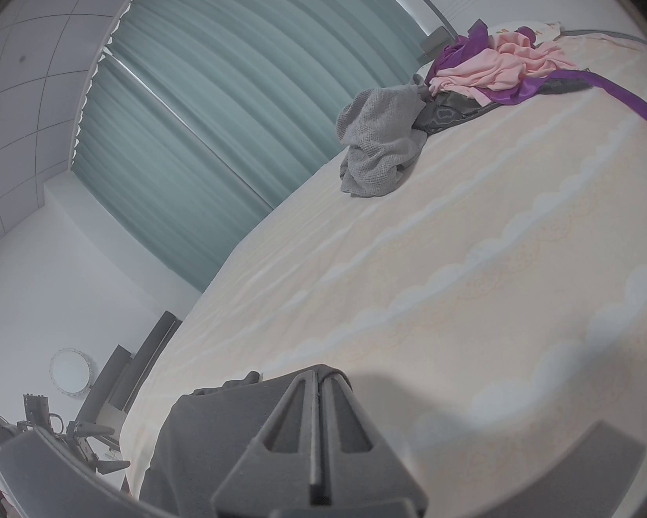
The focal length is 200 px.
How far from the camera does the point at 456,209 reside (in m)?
0.146

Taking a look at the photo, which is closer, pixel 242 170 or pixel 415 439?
pixel 415 439

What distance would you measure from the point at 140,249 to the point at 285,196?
198.7cm

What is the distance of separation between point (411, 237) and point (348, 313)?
3.19 inches

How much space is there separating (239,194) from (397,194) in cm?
163.8

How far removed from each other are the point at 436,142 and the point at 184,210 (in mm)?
2120

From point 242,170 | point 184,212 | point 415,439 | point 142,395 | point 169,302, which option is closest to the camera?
point 415,439

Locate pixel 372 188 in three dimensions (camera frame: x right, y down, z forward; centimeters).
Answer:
(6.4, -9.2, 25.9)

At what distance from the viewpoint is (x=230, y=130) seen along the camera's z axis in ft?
4.229

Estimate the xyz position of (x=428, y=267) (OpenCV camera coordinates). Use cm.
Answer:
(7.1, 0.5, 13.0)

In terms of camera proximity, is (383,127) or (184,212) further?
(184,212)

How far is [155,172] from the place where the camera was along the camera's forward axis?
58.16 inches

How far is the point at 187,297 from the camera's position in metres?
2.192

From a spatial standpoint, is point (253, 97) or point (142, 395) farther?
point (253, 97)

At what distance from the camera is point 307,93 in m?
1.136

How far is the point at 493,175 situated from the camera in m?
0.137

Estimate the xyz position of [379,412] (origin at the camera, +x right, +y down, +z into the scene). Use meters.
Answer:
(0.029, 0.076, 0.085)

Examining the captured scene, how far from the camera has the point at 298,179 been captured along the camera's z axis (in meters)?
1.488

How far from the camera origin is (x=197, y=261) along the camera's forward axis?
2083mm

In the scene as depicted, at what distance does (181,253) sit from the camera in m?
2.029

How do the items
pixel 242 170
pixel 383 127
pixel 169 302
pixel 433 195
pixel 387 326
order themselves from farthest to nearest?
pixel 169 302
pixel 242 170
pixel 383 127
pixel 433 195
pixel 387 326

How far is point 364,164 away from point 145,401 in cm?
85.4

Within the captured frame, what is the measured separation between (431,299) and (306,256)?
0.679 ft
